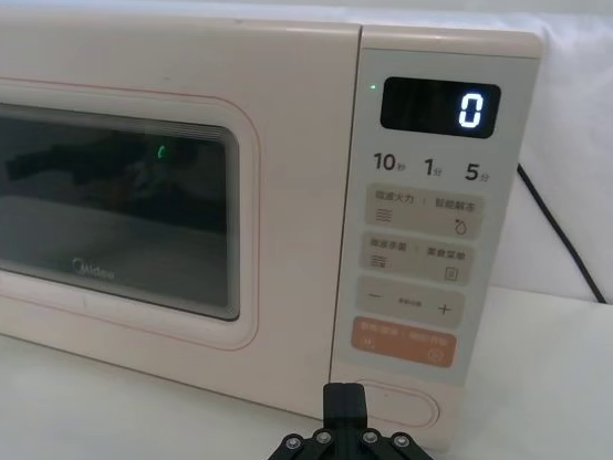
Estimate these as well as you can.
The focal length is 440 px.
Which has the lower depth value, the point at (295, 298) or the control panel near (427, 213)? control panel near (427, 213)
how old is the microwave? Can't tell its age from the photo.
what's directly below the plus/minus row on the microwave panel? an orange button
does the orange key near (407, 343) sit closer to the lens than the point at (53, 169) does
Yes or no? yes
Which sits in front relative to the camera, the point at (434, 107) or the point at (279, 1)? point at (434, 107)
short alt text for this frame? Pale Midea microwave on a white surface, gripper in front
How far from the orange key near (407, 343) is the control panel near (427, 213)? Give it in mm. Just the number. 78
